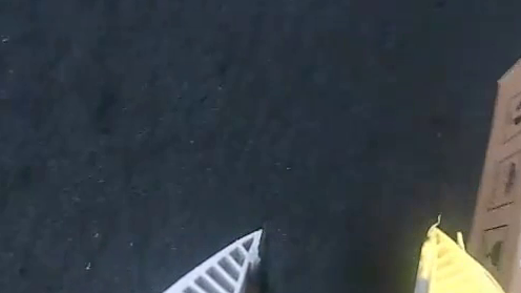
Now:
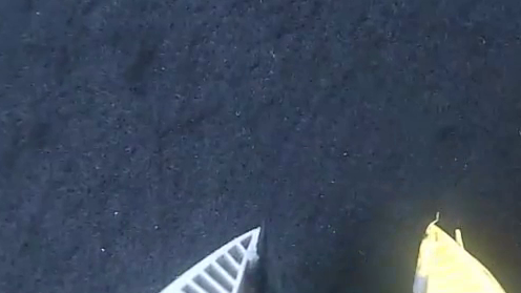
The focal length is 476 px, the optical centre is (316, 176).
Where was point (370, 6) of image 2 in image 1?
[301, 36]
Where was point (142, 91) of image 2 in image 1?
[108, 130]
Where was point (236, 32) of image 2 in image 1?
[186, 70]
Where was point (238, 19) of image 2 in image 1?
[187, 58]
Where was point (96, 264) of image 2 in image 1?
[82, 281]
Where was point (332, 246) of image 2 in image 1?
[281, 248]
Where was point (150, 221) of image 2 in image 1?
[125, 241]
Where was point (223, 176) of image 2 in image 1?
[184, 197]
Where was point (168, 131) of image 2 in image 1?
[134, 163]
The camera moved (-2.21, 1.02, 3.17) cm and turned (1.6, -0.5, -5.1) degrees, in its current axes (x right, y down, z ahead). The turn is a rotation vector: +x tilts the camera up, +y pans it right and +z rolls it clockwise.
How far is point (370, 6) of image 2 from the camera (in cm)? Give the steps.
In image 1: (301, 36)
Lens distortion: small
Without the rotation = (301, 36) rotated by (-1.6, 0.5, 5.1) degrees = (317, 50)
Disparity in x = 317 - 370 = -53 px
Pixels from centre = 317 - 316 = 1 px
Depth = (focal length * move right - pixels from centre * move ahead) / disparity = (476 * (-2.21) - 1 * 3.17) / (-53) = (-1051.96 - 3.17) / (-53) = -1055.13 / (-53) = 19.9 cm
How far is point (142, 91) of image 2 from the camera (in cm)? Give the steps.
In image 1: (108, 130)
Lens distortion: small
Without the rotation = (108, 130) rotated by (-1.6, 0.5, 5.1) degrees = (118, 126)
Disparity in y = 126 - 91 = 35 px
Pixels from centre = 126 - 176 = -50 px
Depth = (focal length * move down - pixels from centre * move ahead) / disparity = (476 * 1.02 - (-50) * 3.17) / 35 = (485.52 - (-158.5)) / 35 = 644.02 / 35 = 18.4 cm
